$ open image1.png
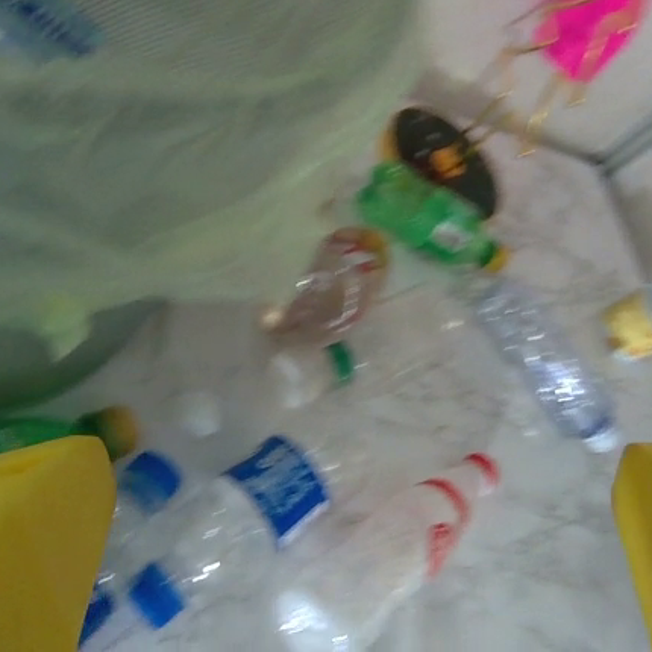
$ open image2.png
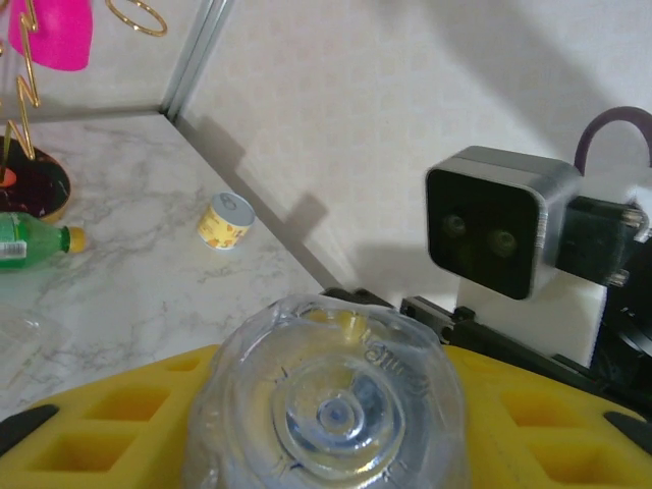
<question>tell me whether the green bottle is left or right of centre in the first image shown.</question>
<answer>right</answer>
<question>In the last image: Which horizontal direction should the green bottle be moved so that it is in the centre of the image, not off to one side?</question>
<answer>right</answer>
